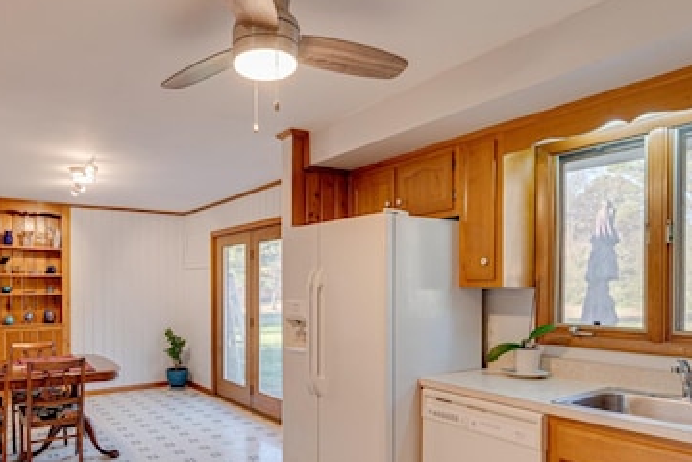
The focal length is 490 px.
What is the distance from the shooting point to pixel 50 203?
5.37 metres

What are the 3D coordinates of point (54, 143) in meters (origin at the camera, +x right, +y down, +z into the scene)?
(-2.08, -0.63, 3.29)

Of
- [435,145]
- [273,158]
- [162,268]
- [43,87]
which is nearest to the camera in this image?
[43,87]

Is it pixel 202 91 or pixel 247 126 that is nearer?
pixel 202 91

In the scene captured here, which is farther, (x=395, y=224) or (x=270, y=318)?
(x=270, y=318)

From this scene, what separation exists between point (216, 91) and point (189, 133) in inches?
29.1

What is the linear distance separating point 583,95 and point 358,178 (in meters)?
1.47

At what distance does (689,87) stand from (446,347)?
4.88 feet

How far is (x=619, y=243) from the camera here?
2.73m

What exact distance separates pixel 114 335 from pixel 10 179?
2.35 metres

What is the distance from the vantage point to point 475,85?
2.52m

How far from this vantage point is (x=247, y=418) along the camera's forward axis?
15.7 feet

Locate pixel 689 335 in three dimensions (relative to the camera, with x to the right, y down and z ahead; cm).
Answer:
(145, 48, 243)

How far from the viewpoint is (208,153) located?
3727 mm

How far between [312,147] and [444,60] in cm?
111

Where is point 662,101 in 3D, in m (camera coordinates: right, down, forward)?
(1.20, -0.48, 2.31)

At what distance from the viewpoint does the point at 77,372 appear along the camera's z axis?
3.24m

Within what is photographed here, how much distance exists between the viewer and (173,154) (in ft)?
12.2

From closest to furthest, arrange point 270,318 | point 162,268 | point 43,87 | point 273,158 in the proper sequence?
point 43,87, point 273,158, point 270,318, point 162,268

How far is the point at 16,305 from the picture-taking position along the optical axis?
5.08 m

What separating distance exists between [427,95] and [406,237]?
716 millimetres

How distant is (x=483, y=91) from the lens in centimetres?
249

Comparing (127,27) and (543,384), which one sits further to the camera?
(543,384)
